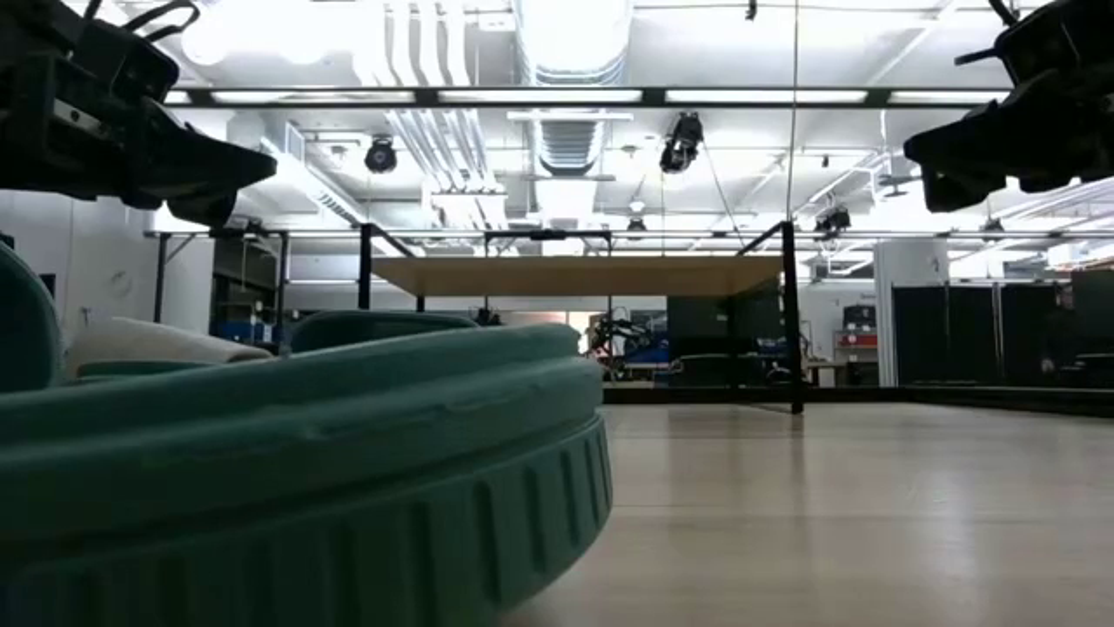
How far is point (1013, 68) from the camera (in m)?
0.38
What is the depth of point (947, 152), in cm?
34.9
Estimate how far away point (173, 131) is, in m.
0.37
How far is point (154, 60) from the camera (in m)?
0.39
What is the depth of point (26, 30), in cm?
37.7
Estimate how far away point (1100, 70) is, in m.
0.34
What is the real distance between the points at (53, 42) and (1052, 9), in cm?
64.7
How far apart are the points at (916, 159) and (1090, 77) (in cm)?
10.0
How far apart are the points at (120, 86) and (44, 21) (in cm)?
7.5
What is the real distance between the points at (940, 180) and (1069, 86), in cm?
10.4
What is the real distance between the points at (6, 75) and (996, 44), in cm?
59.3
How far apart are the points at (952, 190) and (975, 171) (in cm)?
9.0
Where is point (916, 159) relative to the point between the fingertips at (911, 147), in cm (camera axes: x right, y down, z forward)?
0.4, 0.7, 0.1
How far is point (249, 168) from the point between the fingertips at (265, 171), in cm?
1.0
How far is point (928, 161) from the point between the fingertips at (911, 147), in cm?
1.4
